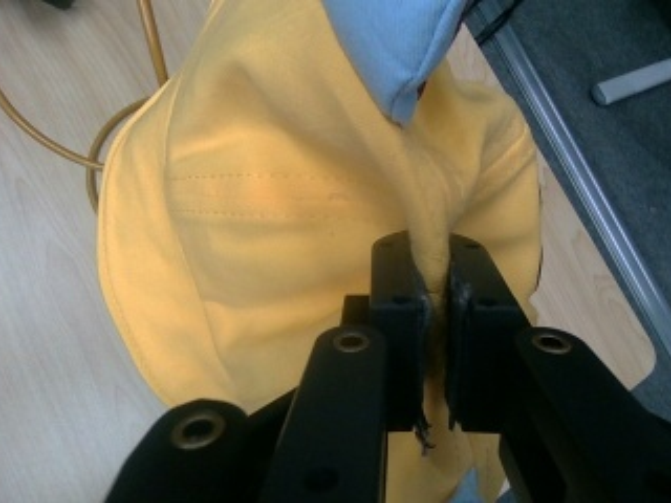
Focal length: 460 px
Question: is the grey floor at 667,158 closer than 0.57 meters to the camera
True or false?
Answer: false

Question: is the yellow hat at 282,200 closer than 0.07 meters to the camera
True or false?
Answer: false

Question: is the point at 103,348 closer than 0.5 meters to the camera
True or false?
Answer: true

Question: is the point at 1,68 closer than 0.8 meters to the camera
True or false?
Answer: true

Question: is the point at 237,332 closer than 0.1 meters to the camera
True or false?
Answer: false

Question: is the point at 611,32 closer than 0.8 meters to the camera
True or false?
Answer: false

